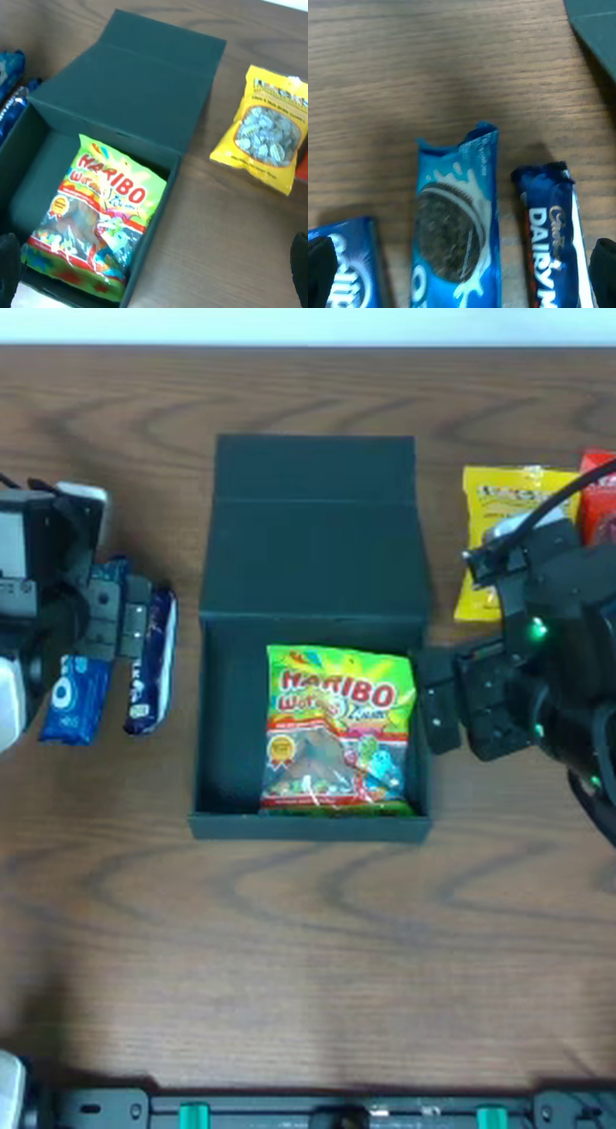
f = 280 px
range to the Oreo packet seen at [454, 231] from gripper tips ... 3.7 centimeters
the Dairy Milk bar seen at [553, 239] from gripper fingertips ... 7.1 centimeters
